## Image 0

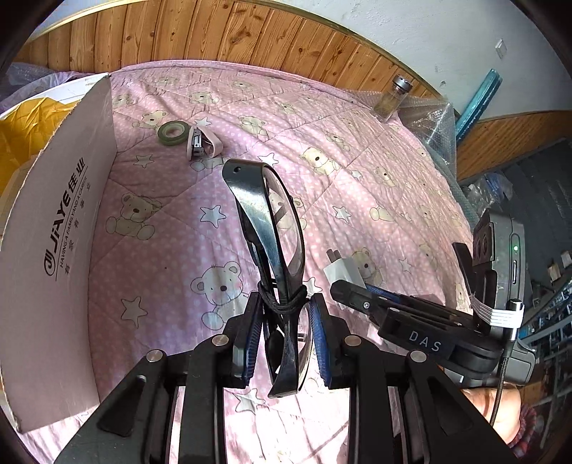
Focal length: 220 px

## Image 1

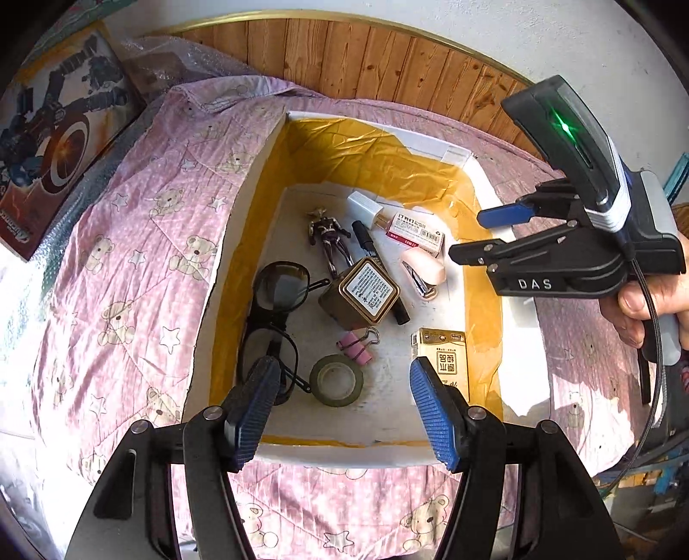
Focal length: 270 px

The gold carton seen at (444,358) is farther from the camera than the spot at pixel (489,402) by forty-three millimetres.
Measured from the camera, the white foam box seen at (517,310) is one hundred eighty-one millimetres away.
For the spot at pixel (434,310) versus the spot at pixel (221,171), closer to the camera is the spot at pixel (434,310).
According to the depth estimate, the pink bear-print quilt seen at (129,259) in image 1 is two hundred fifty-four millimetres from the camera.
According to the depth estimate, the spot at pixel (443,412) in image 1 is seventy-eight millimetres from the camera.
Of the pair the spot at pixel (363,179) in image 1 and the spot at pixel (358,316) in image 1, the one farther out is the spot at pixel (363,179) in image 1.
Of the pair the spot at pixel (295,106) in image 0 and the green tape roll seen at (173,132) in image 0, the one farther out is the spot at pixel (295,106) in image 0.
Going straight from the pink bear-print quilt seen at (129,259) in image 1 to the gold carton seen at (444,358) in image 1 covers three hundred eighty-four millimetres.
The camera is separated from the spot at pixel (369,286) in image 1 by two hundred twenty-four millimetres.
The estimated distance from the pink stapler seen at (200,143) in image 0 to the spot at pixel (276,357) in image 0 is two hundred sixty millimetres.
